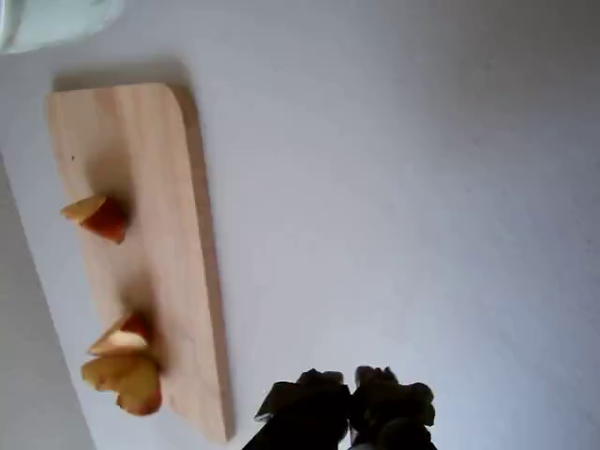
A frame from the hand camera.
Distance between point <172, 209> and point <499, 261> please
(in inches)
~5.9 in
3 in: is the board at <149, 168> farther than that from the camera? (yes/no)
yes
What distance is point <499, 261> from the camera at, in inches?
~4.1 in
Next, the distance between point <133, 95> and the board at <149, 168>. (in inches)
~1.4 in
Which is nearer to the camera, would you say: point <133, 95> or point <460, 412>?
point <460, 412>
depth of point <125, 87>
(in inches)
~6.5 in
From where this photo was taken, how far away is point <470, 167>, in inches?
~3.9 in
